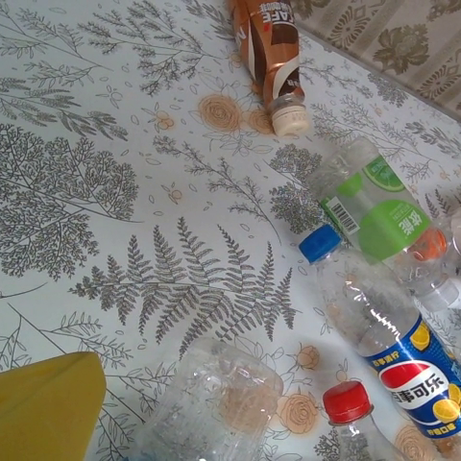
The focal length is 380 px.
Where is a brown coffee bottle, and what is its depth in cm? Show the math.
Location: (268, 48)
Edges: (248, 70), (298, 59)
Span in the image = √((298 - 248)² + (70 - 59)²) = 51 px
Physical span ≈ 4.8 cm
Distance = focal length · physical span / span in the image = 380 · 4.8 / 51 = 35.8 cm
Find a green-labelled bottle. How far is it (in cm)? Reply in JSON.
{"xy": [379, 207], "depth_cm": 29.9}
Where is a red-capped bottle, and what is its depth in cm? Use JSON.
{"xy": [348, 403], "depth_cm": 24.2}
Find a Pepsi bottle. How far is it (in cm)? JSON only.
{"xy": [409, 361], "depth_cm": 25.9}
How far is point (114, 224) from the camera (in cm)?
26.2
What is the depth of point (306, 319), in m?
0.30
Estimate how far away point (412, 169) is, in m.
0.42
